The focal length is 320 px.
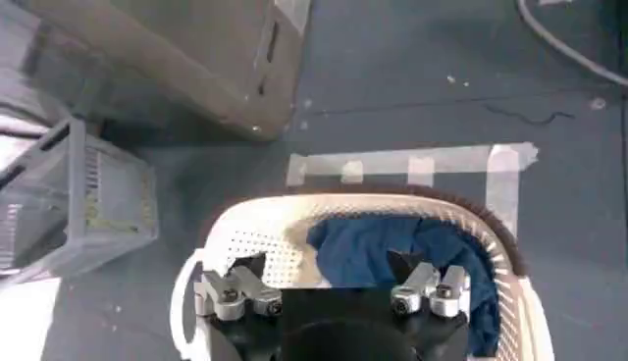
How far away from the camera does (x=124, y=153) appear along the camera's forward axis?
794 millimetres

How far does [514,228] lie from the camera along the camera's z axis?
0.460 m
